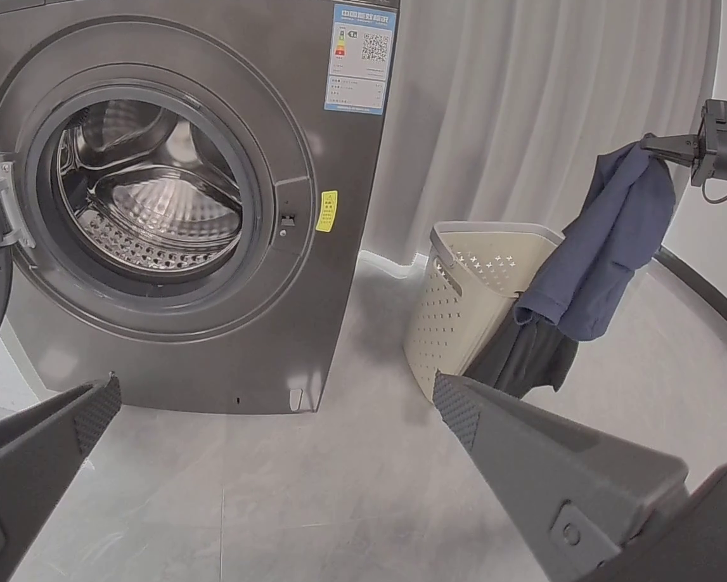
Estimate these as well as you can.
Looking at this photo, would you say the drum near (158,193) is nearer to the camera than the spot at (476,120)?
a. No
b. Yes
b. Yes
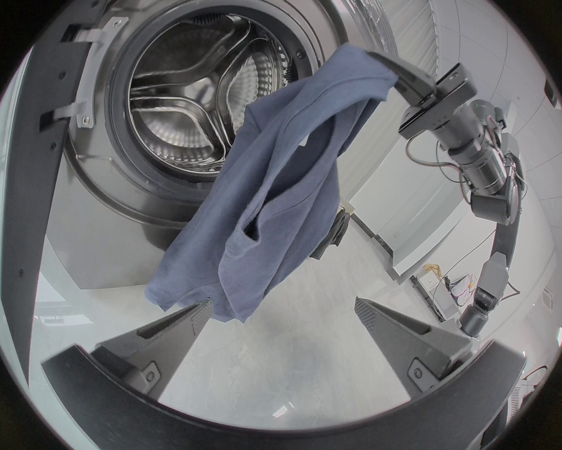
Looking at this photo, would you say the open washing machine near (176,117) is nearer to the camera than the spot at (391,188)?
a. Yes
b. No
a. Yes
